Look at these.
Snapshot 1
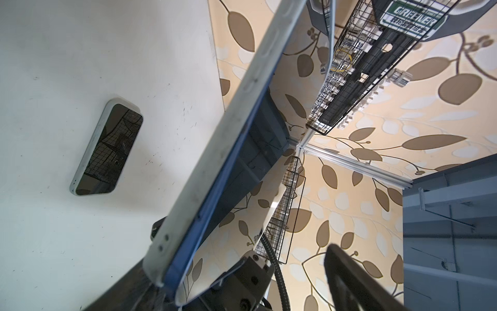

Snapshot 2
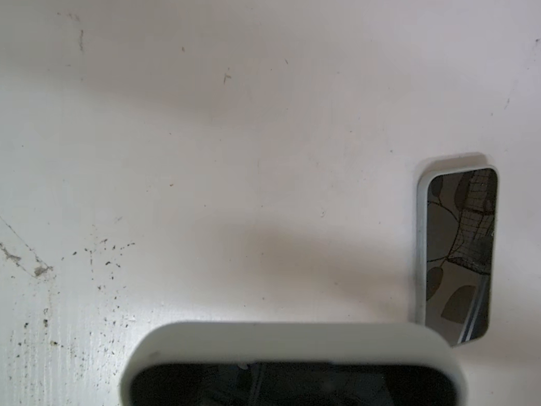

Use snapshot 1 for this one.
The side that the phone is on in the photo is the left.
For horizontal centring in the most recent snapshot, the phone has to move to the left.
